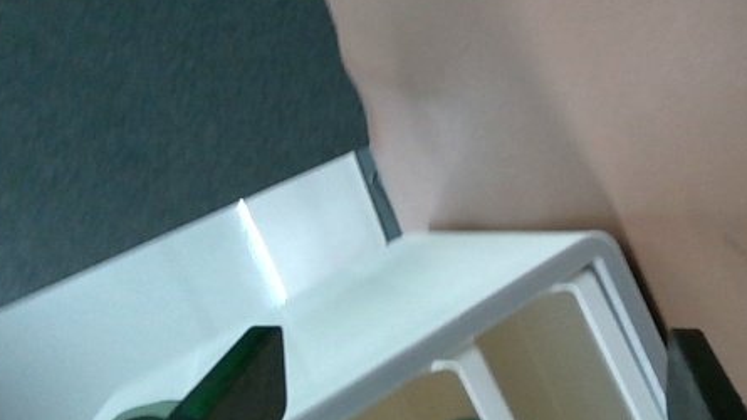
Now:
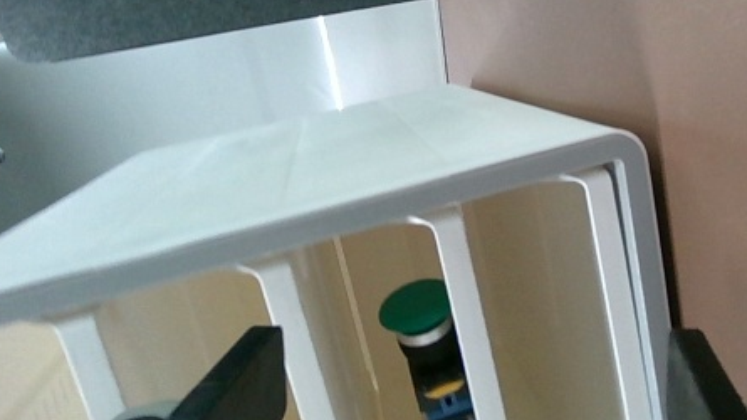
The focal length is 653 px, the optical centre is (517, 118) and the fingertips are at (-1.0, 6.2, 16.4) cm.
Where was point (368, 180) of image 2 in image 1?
[385, 343]
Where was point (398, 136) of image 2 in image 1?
[388, 295]
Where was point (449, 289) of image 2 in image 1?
out of view
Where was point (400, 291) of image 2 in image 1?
out of view
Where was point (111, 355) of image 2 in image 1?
out of view
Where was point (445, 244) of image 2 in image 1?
[473, 379]
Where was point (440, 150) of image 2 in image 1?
[438, 295]
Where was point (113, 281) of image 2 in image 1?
out of view
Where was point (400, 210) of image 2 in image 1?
[425, 360]
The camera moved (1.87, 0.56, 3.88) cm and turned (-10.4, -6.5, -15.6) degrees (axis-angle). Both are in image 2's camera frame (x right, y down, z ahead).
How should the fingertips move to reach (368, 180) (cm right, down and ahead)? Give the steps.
Same point in image 1: (385, 343)
Lens distortion: small
Corrected for the turn = (385, 343) rotated by (10.4, 6.5, 15.6) degrees = (427, 184)
Disparity in x = 427 − 368 = 59 px
Pixels from centre = 427 − 517 = -90 px
Depth = (focal length × move right − pixels from centre × move ahead) ÷ disparity = (653 × 1.87 − (-90) × 3.88) ÷ 59 = (1221.11 − (-349.2)) ÷ 59 = 1570.31 ÷ 59 = 26.6 cm
Right of the camera = (x − centre x) × depth ÷ focal length = (368 − 517) × 26.6 ÷ 653 = -6.1 cm
Down from the camera = (y − centre y) × depth ÷ focal length = (180 − 118) × 26.6 ÷ 653 = 2.5 cm
From the fingertips = (right, down, depth) − fingertips = (-6.1, 2.5, 26.6) − (-1.0, 6.2, 16.4) = (-5.1, -3.7, 10.2) cm
Is that point where the fingertips would close? no
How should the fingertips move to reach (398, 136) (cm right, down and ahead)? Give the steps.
Same point in image 1: (388, 295)
Lens distortion: small
Corrected for the turn = (388, 295) rotated by (10.4, 6.5, 15.6) degrees = (440, 143)
Disparity in x = 440 − 398 = 42 px
Pixels from centre = 440 − 517 = -77 px
Depth = (focal length × move right − pixels from centre × move ahead) ÷ disparity = (653 × 1.87 − (-77) × 3.88) ÷ 42 = (1221.11 − (-298.76)) ÷ 42 = 1519.87 ÷ 42 = 36.2 cm
Right of the camera = (x − centre x) × depth ÷ focal length = (398 − 517) × 36.2 ÷ 653 = -6.6 cm
Down from the camera = (y − centre y) × depth ÷ focal length = (136 − 118) × 36.2 ÷ 653 = 1.0 cm
From the fingertips = (right, down, depth) − fingertips = (-6.6, 1.0, 36.2) − (-1.0, 6.2, 16.4) = (-5.6, -5.2, 19.8) cm
Is that point where the fingertips would close? no
